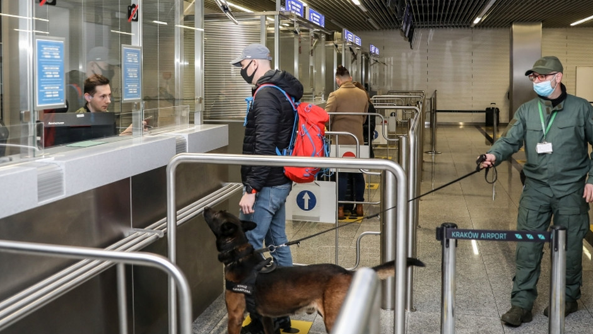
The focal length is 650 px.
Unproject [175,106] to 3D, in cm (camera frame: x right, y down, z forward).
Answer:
(-87, -43, 465)

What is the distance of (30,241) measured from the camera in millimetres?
2561

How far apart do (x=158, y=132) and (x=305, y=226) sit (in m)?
2.90

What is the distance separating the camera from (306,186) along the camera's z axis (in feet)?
16.6

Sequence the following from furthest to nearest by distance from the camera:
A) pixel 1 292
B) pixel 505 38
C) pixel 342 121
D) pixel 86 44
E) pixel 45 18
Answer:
pixel 505 38 → pixel 342 121 → pixel 86 44 → pixel 45 18 → pixel 1 292

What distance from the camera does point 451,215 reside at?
754 centimetres

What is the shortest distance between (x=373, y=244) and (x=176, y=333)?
367 centimetres

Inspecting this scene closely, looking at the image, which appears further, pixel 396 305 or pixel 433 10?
pixel 433 10

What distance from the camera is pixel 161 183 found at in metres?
3.79

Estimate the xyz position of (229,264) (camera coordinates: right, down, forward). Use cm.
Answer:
(-34, 50, 334)

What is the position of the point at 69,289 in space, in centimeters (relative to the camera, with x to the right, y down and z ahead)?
(-93, 51, 268)

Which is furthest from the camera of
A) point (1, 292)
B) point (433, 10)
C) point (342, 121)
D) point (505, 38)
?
point (505, 38)

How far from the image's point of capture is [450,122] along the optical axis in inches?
911

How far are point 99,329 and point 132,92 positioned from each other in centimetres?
154

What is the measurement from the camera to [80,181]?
2.91 meters

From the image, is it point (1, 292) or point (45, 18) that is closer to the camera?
point (1, 292)

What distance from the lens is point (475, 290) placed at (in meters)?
4.82

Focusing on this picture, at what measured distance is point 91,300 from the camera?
297 cm

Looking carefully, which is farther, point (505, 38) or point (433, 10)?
point (505, 38)

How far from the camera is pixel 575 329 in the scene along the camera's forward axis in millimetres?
4089

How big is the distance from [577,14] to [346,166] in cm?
1780

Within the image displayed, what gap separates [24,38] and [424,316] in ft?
9.75

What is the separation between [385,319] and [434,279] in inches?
41.6
